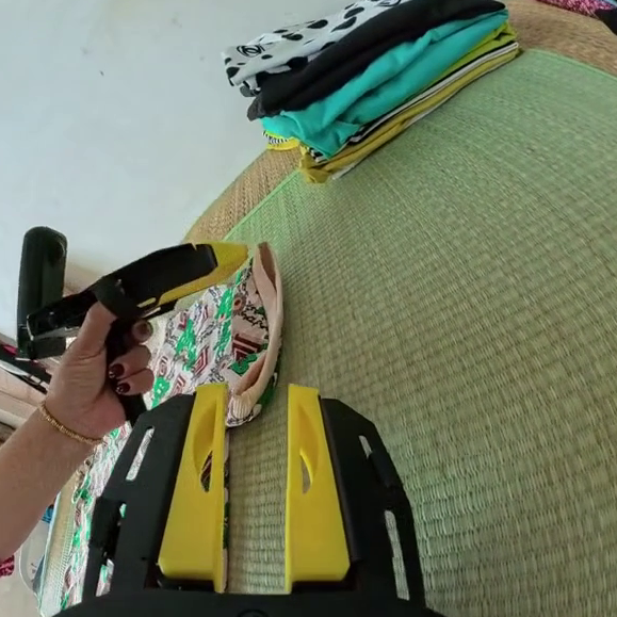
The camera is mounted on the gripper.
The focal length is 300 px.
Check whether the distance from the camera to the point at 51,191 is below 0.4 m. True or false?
False

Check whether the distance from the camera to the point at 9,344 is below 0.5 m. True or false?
False

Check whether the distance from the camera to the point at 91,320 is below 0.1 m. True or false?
False

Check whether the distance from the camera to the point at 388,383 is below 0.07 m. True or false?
False

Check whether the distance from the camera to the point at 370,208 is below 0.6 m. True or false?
True

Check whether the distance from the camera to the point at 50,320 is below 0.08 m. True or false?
False

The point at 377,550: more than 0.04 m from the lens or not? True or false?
True

